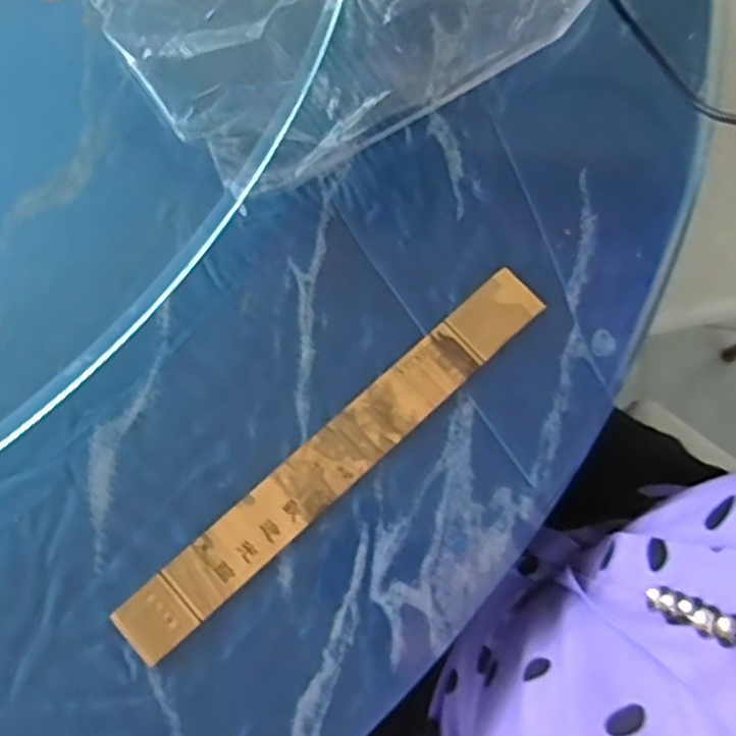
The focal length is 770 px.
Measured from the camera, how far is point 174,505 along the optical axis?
37.7cm

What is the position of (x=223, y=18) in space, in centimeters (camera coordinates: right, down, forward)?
(-8.1, -19.7, 43.3)

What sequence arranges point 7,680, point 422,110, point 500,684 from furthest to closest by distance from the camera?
point 422,110, point 500,684, point 7,680

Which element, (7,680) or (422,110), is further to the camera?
(422,110)

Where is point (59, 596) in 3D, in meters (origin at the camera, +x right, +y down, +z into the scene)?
(-0.146, 0.108, 0.362)

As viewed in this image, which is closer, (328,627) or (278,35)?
(328,627)

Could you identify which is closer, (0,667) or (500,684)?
(0,667)

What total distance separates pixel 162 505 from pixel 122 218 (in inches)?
6.01

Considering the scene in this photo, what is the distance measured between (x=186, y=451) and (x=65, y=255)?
4.78 inches

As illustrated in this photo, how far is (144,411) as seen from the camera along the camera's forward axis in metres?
0.390

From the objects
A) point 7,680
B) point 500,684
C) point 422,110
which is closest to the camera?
point 7,680

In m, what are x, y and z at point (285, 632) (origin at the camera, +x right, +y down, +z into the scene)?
(-0.039, 0.126, 0.366)

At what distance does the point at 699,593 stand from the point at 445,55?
1.058 ft

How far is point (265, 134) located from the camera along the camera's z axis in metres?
0.418

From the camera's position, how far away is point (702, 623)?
0.276 metres

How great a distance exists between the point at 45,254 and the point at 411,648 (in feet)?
0.896

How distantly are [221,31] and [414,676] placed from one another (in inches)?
14.05

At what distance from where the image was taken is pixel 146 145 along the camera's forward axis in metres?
0.413

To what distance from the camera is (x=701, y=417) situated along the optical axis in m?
1.214

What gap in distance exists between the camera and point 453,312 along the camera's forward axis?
0.408m

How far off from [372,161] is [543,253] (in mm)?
108

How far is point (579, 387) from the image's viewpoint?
0.405 metres

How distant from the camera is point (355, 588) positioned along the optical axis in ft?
1.226
